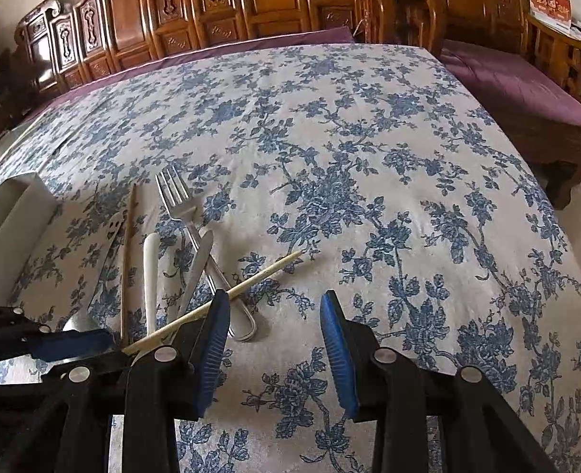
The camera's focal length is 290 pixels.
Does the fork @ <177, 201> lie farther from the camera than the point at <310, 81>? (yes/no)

No.

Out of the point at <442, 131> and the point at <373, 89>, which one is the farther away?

The point at <373, 89>.

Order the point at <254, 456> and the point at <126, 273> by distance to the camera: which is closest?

The point at <254, 456>.

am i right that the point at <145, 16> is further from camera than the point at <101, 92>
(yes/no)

Yes.

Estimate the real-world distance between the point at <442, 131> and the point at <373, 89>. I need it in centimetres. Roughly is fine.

12 cm.

